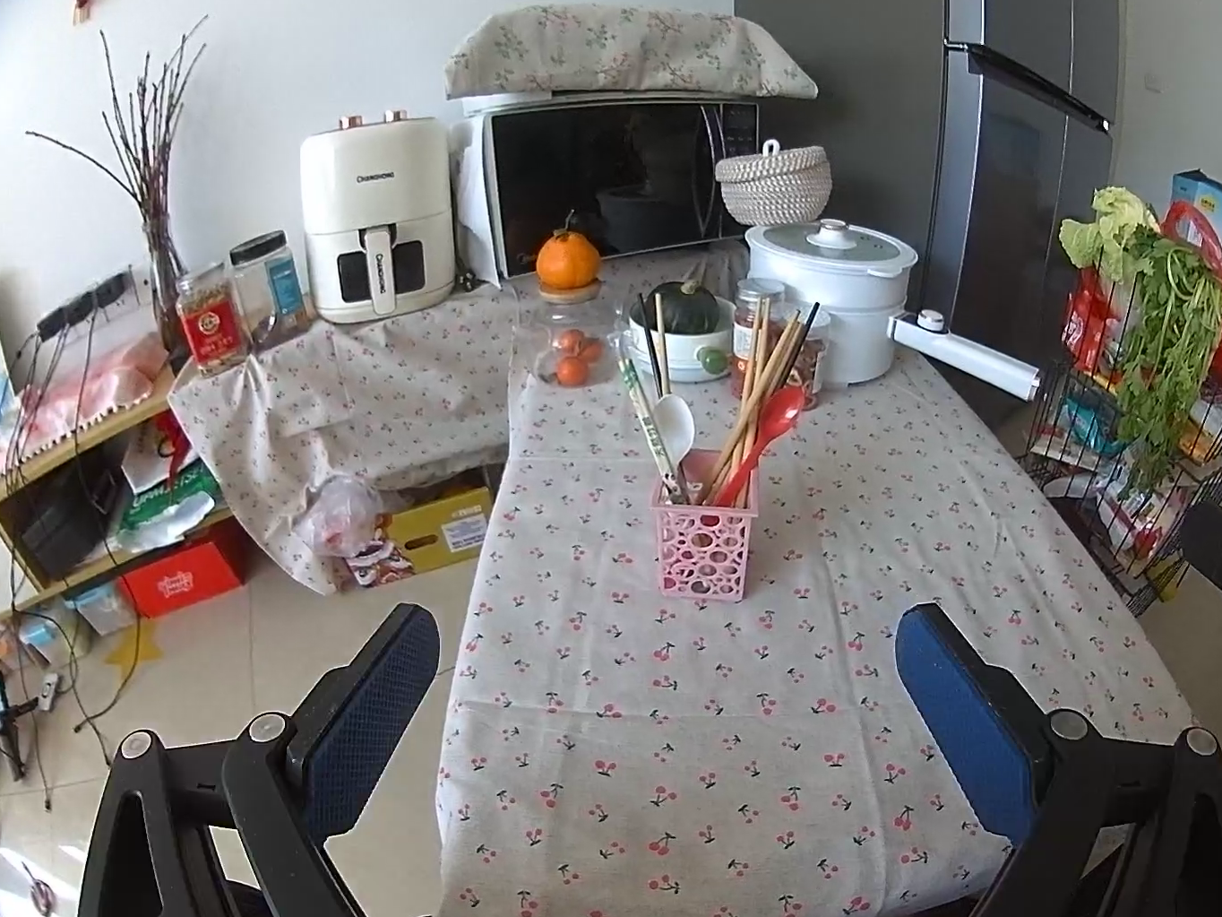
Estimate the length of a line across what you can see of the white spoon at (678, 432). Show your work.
Actual size ≈ 4.8 cm
Edge pixels: (665, 395), (686, 453)
Size in the image = sqrt((686 - 665)^2 + (453 - 395)^2) = 62 px
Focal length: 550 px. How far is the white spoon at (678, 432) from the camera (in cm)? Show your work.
Distance from the camera = focal length * actual size / size in the image = 550 * 4.8 / 62 = 42.6 cm
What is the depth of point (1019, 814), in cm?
4.9
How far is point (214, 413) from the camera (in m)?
0.594
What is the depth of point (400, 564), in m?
0.826
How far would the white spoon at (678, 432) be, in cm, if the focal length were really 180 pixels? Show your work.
Distance from the camera = focal length * actual size / size in the image = 180 * 4.8 / 62 = 13.9 cm
